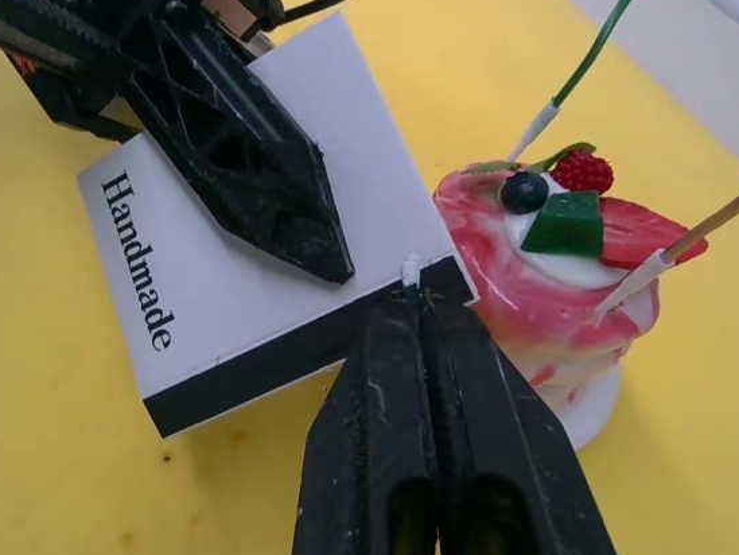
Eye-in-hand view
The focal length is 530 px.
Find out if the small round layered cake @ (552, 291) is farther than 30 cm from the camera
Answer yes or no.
no
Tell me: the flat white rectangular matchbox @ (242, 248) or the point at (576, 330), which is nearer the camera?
The flat white rectangular matchbox @ (242, 248) is in front.
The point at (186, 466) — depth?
Around 17.9 cm.
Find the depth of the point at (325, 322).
Somewhere near 11.8 cm.
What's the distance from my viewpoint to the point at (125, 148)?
Around 14.0 cm.
